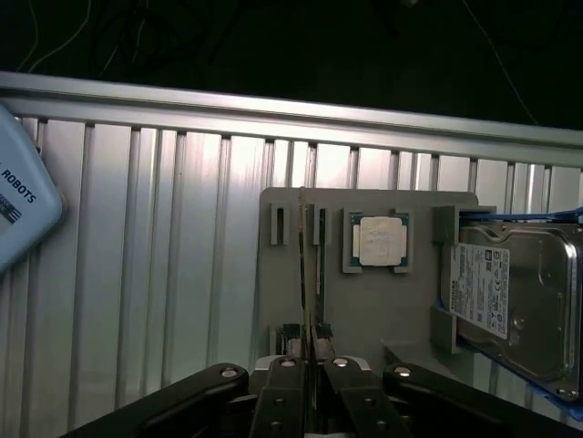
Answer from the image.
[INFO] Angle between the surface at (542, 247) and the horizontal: 89 deg
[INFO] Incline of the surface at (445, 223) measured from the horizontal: 90 deg
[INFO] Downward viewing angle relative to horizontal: 84 deg
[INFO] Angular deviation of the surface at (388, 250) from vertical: 89 deg
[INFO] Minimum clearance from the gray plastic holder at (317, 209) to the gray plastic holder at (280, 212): 2 cm
